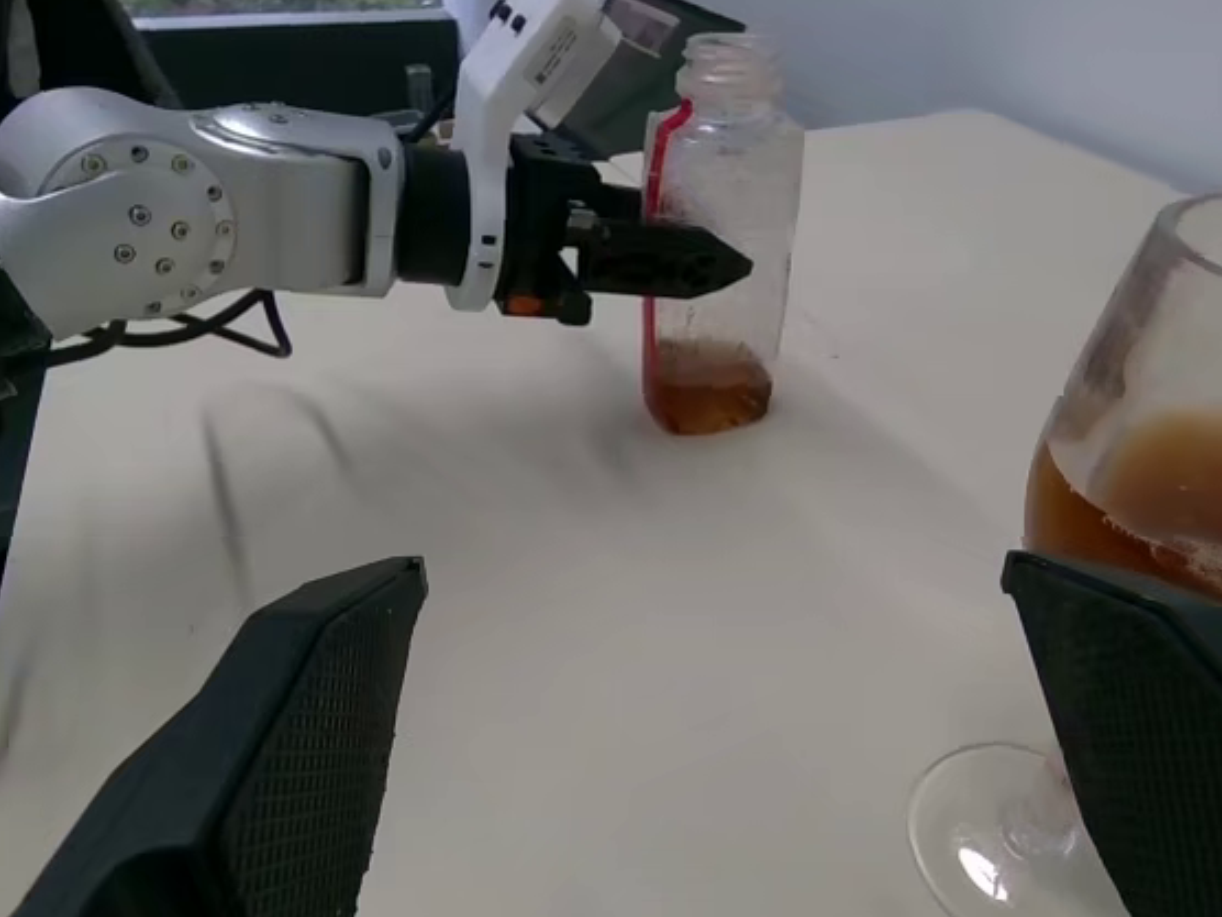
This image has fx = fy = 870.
<question>Give the 3D coordinates of the bottle relative to the camera origin, in cm, with the axis convention x right, y down, z forward.</question>
<answer>(3.4, -12.7, 31.4)</answer>
<question>Compute the position of the drink relative to the camera in cm. Axis convention: x right, y down, z forward.</question>
<answer>(3.3, -5.0, 38.0)</answer>
